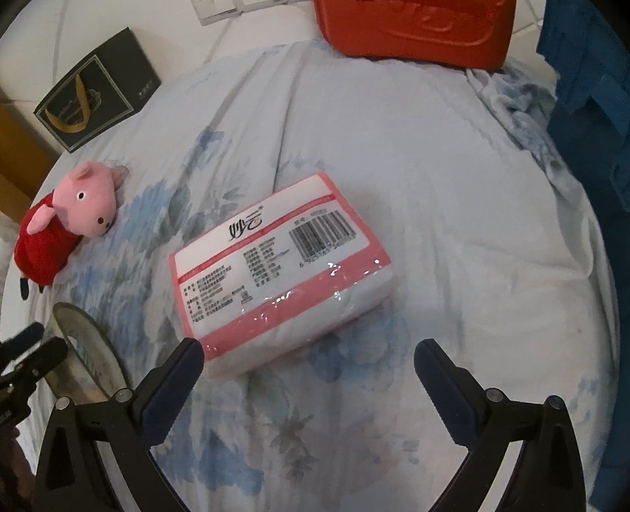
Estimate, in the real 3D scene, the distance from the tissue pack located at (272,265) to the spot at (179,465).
17.9 cm

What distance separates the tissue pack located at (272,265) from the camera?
12.4 cm

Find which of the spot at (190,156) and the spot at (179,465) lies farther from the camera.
The spot at (190,156)

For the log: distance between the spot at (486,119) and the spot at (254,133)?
26.7 cm

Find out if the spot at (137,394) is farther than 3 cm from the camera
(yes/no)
Yes

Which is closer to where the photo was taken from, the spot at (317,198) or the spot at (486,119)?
The spot at (317,198)

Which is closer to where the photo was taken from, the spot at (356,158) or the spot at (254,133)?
The spot at (356,158)

